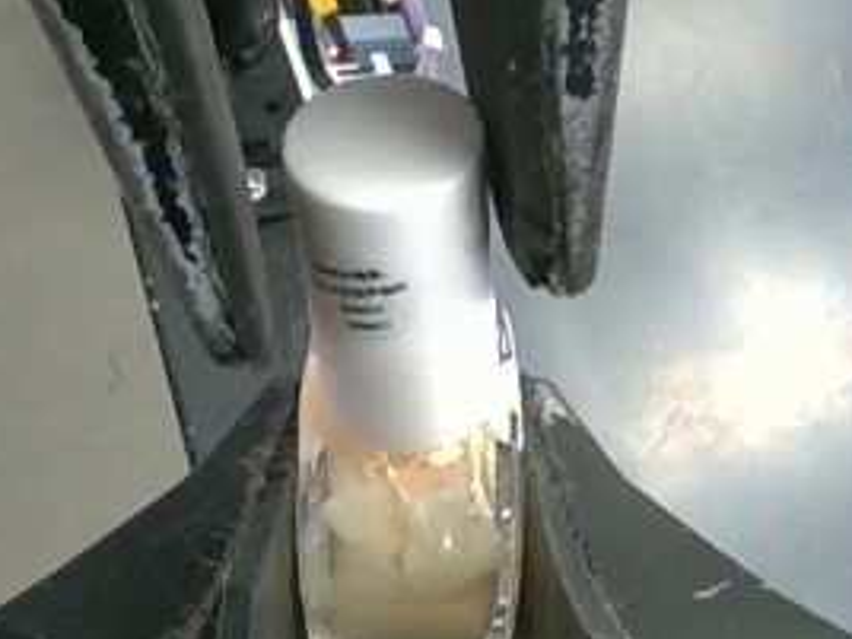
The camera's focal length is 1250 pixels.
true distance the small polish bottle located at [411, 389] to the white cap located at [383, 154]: 2 centimetres.
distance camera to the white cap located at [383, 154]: 9 centimetres.
